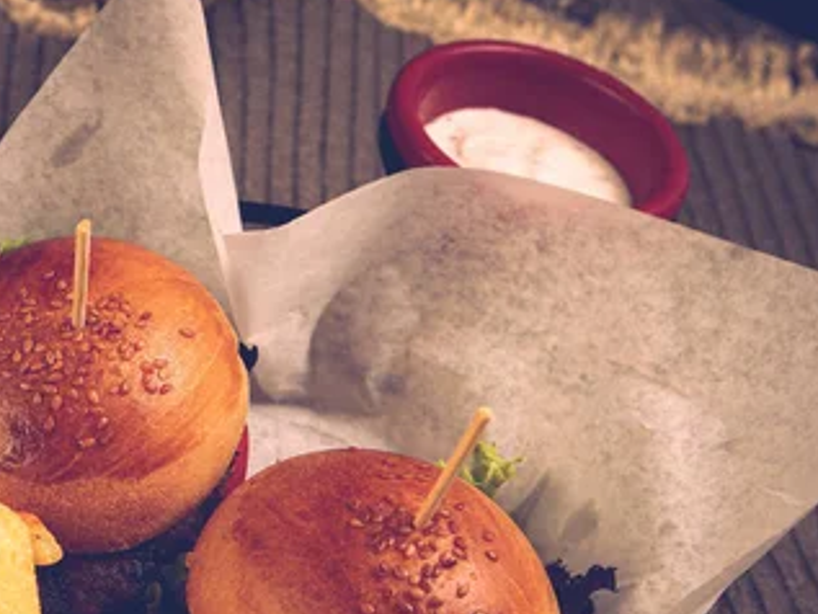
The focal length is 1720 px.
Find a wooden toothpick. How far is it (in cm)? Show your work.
Location: (452, 465)
Edge pixels: (416, 527), (486, 408)
Size in pixels = √((486 − 416)² + (527 − 408)²) = 138 px
Real size ≈ 2.5 cm
Depth = focal length × real size ÷ size in pixels = 1720 × 2.5 ÷ 138 = 31.2 cm
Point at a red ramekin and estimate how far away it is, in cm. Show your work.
Location: (543, 101)
Edge pixels: (398, 73), (685, 153)
Size in pixels = √((685 − 398)² + (153 − 73)²) = 298 px
Real size ≈ 7.8 cm
Depth = focal length × real size ÷ size in pixels = 1720 × 7.8 ÷ 298 = 45.0 cm
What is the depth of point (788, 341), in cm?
35.5
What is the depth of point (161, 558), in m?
0.369
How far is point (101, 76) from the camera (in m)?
0.395
